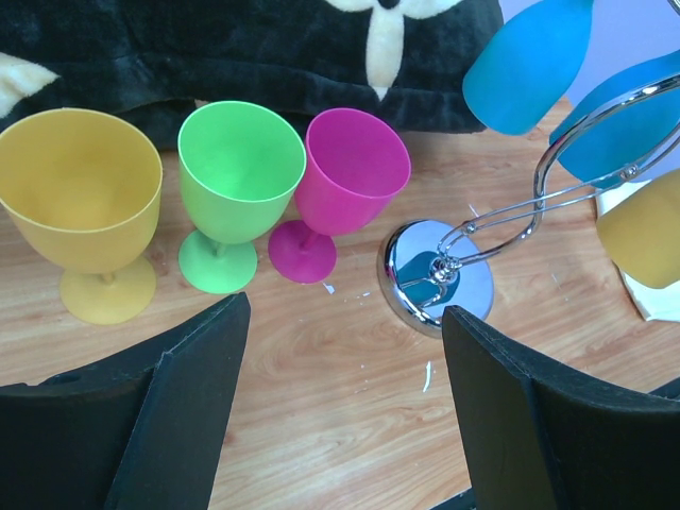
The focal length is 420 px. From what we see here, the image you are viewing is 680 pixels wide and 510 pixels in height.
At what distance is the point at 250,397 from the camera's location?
14.29 inches

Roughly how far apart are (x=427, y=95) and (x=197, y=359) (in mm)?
380

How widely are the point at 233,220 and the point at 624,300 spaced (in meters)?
0.593

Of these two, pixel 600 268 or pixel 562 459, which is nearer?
pixel 562 459

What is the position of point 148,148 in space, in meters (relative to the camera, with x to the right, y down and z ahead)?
(-0.121, -0.067, 0.251)

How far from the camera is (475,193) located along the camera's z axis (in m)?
0.590

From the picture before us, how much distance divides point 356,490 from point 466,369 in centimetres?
29.7

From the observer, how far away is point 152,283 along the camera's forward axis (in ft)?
1.227

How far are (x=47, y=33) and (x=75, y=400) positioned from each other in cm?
31.5

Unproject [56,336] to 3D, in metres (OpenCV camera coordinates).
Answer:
(-0.234, 0.063, 0.331)

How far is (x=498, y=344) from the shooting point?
10.3 cm

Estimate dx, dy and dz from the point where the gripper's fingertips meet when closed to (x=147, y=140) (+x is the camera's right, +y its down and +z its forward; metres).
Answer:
(-0.120, -0.090, 0.100)

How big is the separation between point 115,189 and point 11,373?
0.163m

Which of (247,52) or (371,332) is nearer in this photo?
(247,52)

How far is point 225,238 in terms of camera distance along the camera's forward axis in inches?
11.90

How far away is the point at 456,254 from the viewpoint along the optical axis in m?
0.489

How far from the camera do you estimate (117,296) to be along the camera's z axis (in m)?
0.357

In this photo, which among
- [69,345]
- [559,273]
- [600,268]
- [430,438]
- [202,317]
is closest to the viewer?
[202,317]

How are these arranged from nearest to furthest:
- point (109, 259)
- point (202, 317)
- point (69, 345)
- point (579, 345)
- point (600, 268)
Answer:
point (202, 317)
point (109, 259)
point (69, 345)
point (579, 345)
point (600, 268)

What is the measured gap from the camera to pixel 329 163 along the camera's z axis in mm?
359

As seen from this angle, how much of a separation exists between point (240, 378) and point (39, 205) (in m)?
0.203

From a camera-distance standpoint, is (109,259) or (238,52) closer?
(109,259)

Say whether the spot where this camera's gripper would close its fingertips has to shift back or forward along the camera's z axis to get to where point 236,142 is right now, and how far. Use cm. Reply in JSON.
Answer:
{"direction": "forward", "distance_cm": 16.5}

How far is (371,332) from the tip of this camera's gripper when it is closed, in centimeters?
29.1

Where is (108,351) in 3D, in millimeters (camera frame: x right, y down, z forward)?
(-196, 76, 340)

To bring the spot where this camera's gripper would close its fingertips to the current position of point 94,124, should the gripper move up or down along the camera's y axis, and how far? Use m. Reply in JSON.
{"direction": "up", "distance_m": 0.100}

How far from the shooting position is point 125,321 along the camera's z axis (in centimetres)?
35.4
